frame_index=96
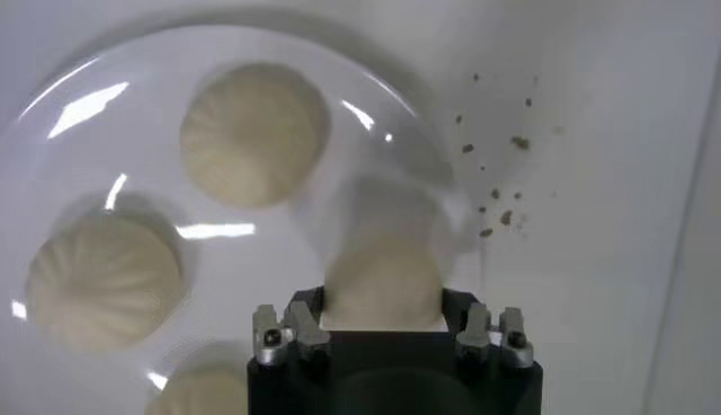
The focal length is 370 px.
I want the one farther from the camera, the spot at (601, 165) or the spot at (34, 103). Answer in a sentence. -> That would be the spot at (601, 165).
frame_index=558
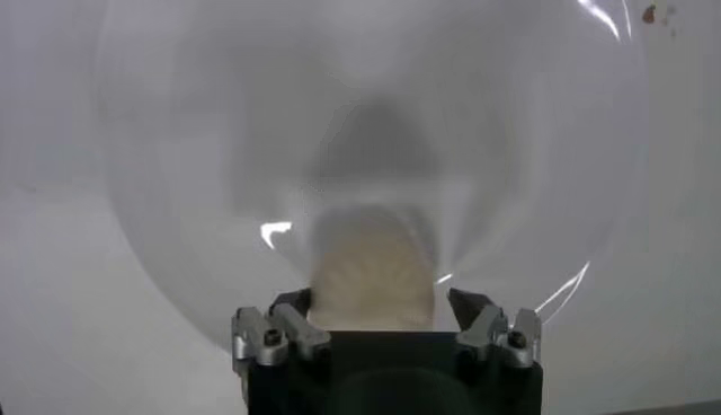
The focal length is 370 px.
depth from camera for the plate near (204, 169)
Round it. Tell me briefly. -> Estimated at 0.23 m.
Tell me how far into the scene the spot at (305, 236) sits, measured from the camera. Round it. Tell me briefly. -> Close to 0.24 m.
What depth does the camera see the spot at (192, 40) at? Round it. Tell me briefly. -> Around 0.21 m.
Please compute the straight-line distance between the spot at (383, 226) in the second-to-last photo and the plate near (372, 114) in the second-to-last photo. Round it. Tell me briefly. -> Around 0.08 m.
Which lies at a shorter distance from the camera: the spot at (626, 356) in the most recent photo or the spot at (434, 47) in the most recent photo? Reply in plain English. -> The spot at (434, 47) in the most recent photo, I think.
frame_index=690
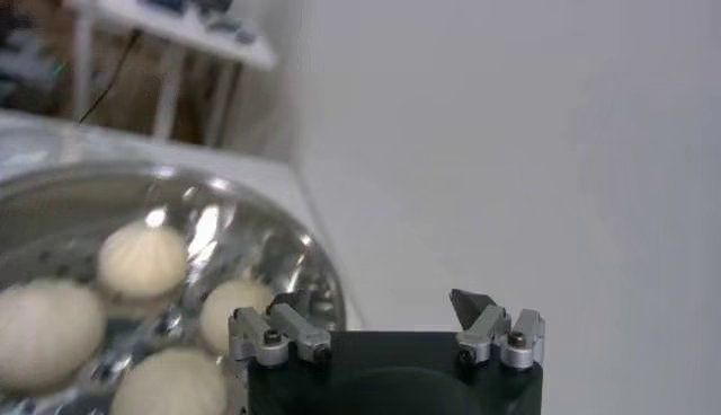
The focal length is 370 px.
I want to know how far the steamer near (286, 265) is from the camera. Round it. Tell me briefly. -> Looks like 0.40 m.
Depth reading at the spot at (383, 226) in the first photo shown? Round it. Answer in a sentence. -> It's roughly 0.28 m from the lens.
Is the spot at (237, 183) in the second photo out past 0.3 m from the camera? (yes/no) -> No
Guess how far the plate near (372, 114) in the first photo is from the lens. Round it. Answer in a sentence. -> The plate near (372, 114) in the first photo sits about 0.25 m away.
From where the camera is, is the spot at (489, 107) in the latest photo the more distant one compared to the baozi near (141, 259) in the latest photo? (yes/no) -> Yes
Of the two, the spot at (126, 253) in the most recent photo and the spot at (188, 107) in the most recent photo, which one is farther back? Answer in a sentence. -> The spot at (188, 107) in the most recent photo is more distant.
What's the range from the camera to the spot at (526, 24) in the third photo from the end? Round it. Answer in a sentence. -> I'd say 0.28 m.
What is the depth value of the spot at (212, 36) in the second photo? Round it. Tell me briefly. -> 0.21 m.
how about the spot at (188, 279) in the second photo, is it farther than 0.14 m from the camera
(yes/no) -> Yes
